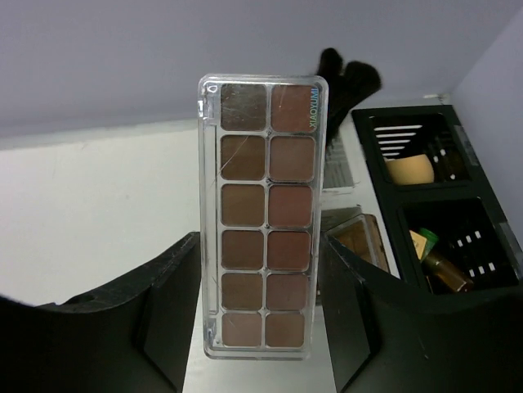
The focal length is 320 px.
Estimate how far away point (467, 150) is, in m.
0.295
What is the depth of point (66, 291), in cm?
34.5
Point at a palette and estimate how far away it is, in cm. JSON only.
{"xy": [262, 124], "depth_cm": 11.8}
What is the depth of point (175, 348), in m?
0.102
